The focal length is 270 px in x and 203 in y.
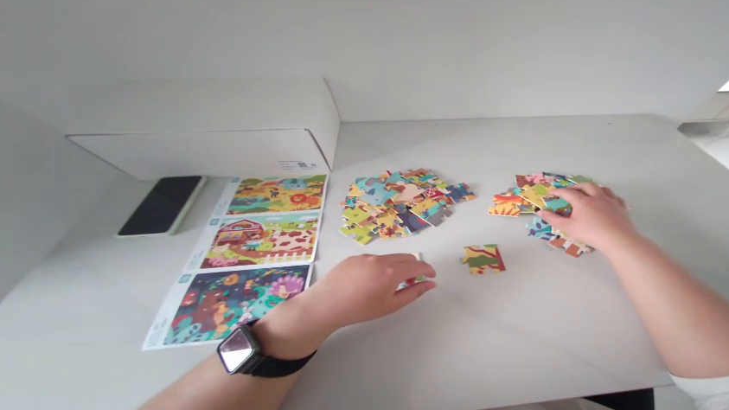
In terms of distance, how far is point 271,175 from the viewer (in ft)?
1.970

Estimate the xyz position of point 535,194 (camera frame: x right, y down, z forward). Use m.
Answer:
(0.297, -0.027, 0.422)

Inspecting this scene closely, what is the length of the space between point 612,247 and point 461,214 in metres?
0.231

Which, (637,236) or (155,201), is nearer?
(637,236)

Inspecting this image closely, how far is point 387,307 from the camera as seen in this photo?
290 millimetres

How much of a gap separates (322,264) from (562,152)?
567 mm

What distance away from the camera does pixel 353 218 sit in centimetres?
45.8

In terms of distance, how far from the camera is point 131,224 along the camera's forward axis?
0.582 m

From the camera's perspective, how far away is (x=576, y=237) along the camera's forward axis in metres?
0.326

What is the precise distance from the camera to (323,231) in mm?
477

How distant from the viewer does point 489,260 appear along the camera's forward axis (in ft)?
1.217

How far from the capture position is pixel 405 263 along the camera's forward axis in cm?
29.9

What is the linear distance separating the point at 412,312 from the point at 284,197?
1.154 feet

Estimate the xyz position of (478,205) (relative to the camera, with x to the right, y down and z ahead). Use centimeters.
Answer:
(20.1, 0.0, 45.1)

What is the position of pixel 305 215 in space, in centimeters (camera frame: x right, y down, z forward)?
(-9.3, 2.5, 51.2)

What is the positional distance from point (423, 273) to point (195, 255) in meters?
0.364

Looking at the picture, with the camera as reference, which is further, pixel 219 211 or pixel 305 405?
pixel 219 211

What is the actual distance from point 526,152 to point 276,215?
0.525 metres

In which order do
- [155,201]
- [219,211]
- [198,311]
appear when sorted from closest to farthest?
[198,311] → [219,211] → [155,201]

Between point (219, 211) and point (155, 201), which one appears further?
point (155, 201)

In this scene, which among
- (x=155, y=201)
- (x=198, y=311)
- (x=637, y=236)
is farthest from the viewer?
(x=155, y=201)

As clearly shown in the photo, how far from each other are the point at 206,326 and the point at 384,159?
44.4 cm

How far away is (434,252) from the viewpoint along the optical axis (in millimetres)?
403
